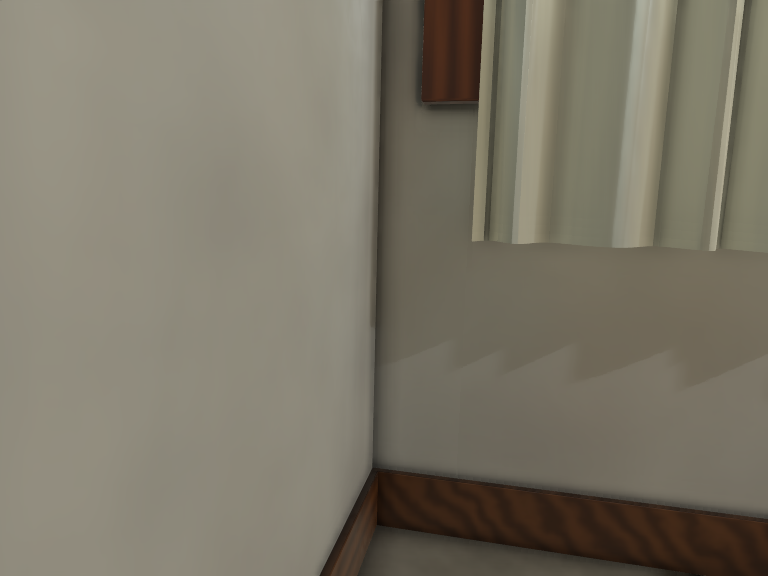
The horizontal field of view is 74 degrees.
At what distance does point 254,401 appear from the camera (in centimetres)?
38.0

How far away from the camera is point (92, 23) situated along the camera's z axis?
8.36 inches

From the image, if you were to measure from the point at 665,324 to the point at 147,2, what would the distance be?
0.68m

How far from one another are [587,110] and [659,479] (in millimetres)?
505

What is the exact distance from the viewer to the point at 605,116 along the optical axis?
56.4 cm

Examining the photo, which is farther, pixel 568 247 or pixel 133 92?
pixel 568 247

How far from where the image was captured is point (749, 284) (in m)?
0.65

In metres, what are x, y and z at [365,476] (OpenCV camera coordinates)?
(-0.027, 0.278, 0.756)

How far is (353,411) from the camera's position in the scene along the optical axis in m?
0.67

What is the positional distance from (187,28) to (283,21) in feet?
0.45

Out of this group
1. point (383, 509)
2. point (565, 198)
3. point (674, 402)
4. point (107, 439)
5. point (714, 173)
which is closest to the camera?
point (107, 439)

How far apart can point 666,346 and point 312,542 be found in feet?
1.67

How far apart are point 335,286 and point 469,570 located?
447 mm

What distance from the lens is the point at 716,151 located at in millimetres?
538

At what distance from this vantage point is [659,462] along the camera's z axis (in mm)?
706

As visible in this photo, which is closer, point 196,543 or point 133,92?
point 133,92

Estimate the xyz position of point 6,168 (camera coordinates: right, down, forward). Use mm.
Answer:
(-131, -42, 179)

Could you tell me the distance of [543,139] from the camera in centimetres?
60.9

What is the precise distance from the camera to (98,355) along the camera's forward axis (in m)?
0.23

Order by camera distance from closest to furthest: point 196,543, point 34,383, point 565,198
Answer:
point 34,383
point 196,543
point 565,198

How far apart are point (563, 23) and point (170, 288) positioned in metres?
0.55

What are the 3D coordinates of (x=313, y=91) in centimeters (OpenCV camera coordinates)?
(-6.4, -17.7, 46.4)

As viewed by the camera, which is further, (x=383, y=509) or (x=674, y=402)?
(x=383, y=509)
